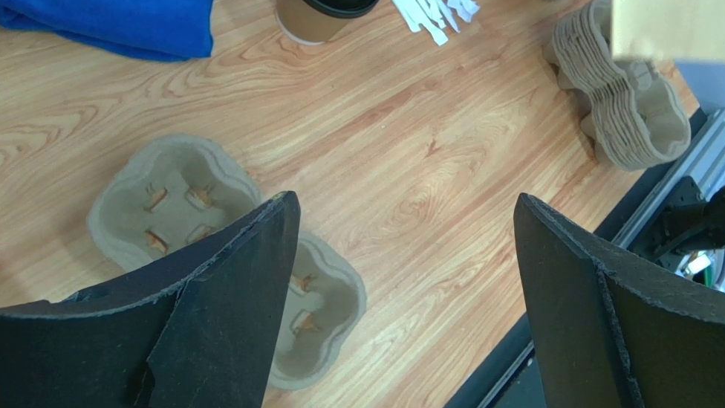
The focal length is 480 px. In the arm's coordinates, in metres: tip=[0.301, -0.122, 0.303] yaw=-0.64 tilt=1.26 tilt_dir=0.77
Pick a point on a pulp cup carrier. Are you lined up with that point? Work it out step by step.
Pulp cup carrier: pixel (166, 198)
Spot straight below the gripper: (247, 276)
Offset right in the image ≈ -0.070 m
Offset up in the image ≈ 0.056 m
Image right, in the arm's axes = (cos(yaw), sin(yaw)) = (cos(-0.64), sin(-0.64)) = (0.802, -0.597)
Image up, in the arm's axes = (-sin(yaw), cos(yaw)) = (0.597, 0.802)
Move = offset right * image right + offset up * image up = -0.070 * (0.802, -0.597) + 0.056 * (0.597, 0.802) = (-0.023, 0.087) m
New position = tip + move = (0.301, -0.122) + (-0.023, 0.087) = (0.278, -0.035) m
Distance to move = sqrt((-0.023)^2 + 0.087^2) = 0.090 m
Lined up (within 0.02 m)? 0.090 >= 0.02, so no
